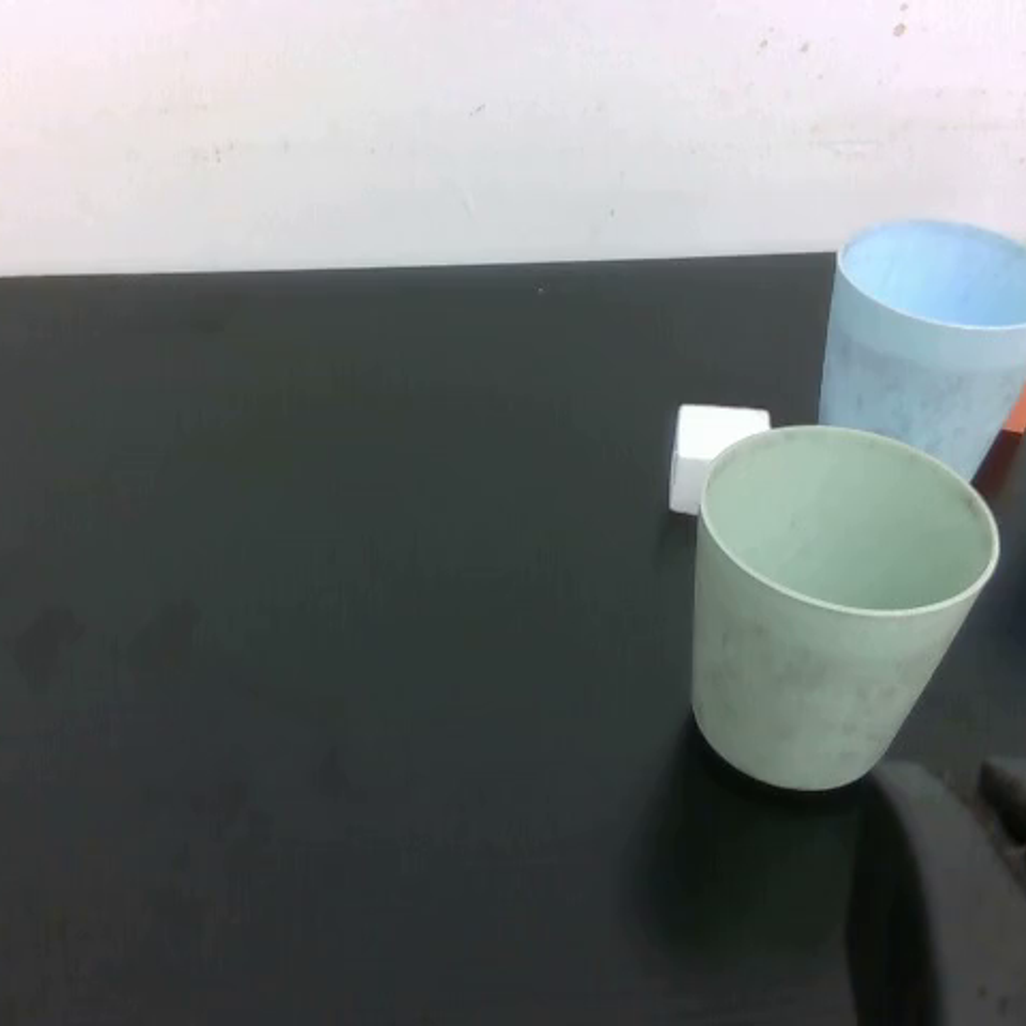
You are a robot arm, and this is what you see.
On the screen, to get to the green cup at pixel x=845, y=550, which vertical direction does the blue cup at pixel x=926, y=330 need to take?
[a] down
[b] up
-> a
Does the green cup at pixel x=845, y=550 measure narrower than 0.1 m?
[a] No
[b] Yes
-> b
